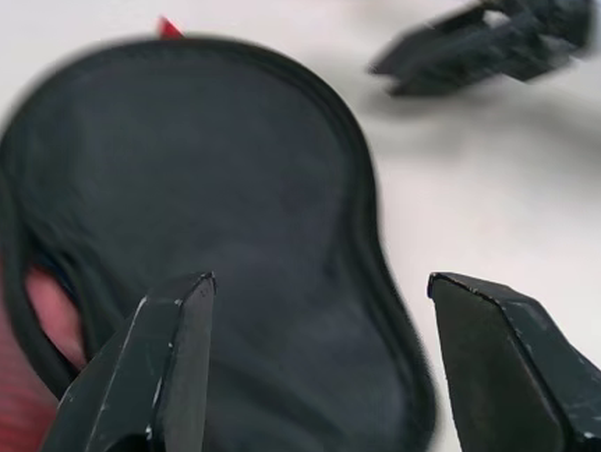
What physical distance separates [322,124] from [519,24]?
0.104 m

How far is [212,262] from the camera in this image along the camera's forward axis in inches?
8.45

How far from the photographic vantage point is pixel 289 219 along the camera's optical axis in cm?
23.7

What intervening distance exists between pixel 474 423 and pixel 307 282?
5.23 inches

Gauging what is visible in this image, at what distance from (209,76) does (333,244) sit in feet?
0.428

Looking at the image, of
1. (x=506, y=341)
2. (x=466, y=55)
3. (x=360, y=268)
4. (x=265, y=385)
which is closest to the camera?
(x=506, y=341)

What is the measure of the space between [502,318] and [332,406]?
0.383 ft

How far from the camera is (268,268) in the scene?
0.713 feet

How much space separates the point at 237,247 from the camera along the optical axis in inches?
8.76

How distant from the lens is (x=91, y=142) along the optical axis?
255mm

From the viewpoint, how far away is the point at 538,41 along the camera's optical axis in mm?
274

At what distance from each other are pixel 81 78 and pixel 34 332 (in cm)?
16.1

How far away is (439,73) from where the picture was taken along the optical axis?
293 mm

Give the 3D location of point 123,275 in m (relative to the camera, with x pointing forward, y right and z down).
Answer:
(0.203, -0.066, 0.019)

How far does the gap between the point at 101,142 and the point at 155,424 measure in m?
0.219

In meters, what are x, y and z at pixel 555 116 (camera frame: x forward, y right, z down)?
(0.330, 0.150, -0.064)

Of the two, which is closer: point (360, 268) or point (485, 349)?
point (485, 349)

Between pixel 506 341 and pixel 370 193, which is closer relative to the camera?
pixel 506 341

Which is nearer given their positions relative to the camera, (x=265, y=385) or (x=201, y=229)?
(x=265, y=385)

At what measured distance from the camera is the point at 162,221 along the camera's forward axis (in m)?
0.226

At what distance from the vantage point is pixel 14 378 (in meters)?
0.175

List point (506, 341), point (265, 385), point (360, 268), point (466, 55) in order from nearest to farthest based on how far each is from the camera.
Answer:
point (506, 341) → point (265, 385) → point (360, 268) → point (466, 55)

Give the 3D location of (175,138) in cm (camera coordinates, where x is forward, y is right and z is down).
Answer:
(26.4, -6.0, -4.2)
